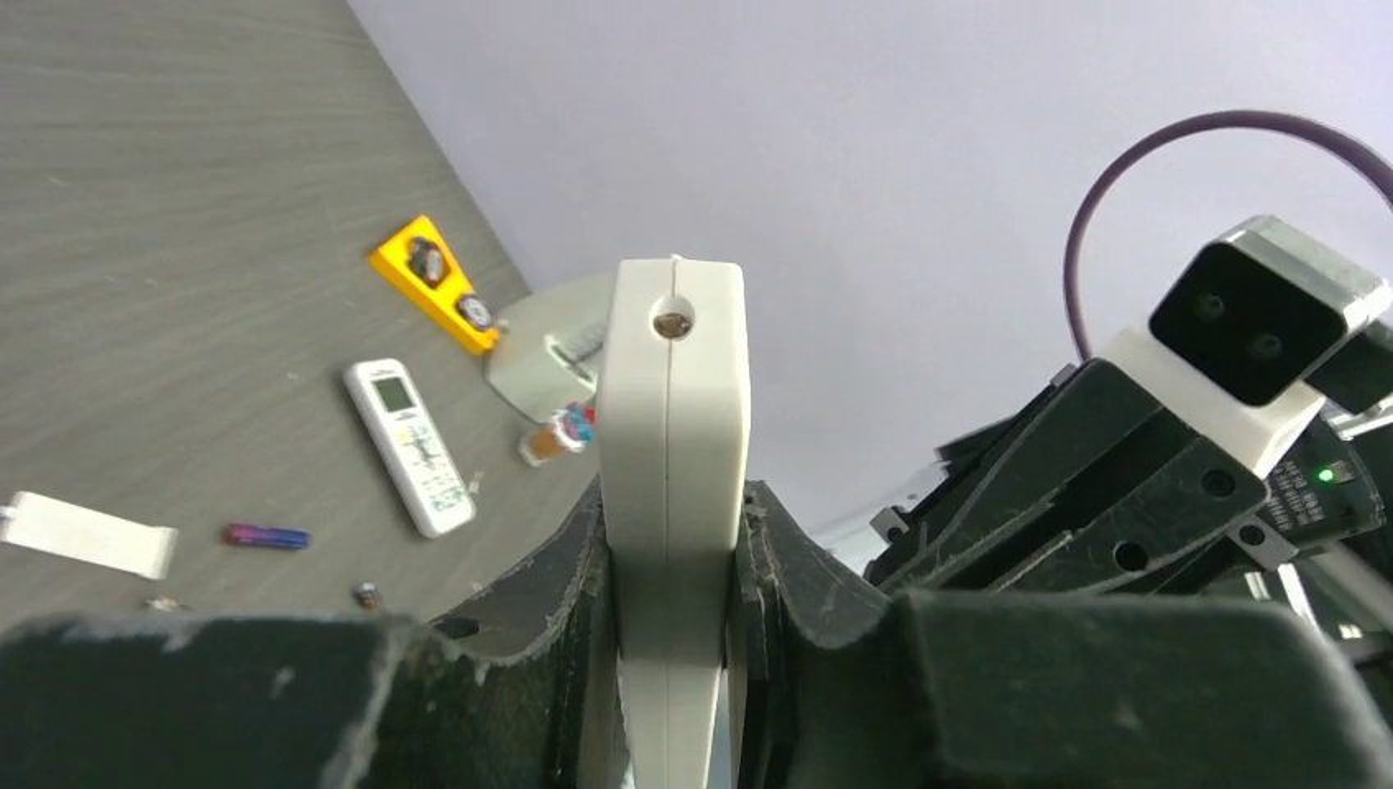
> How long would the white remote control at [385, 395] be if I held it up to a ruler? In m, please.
About 0.132 metres
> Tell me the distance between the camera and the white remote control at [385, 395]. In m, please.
About 0.497 metres
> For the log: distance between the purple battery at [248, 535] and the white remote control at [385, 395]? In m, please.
About 0.143 metres
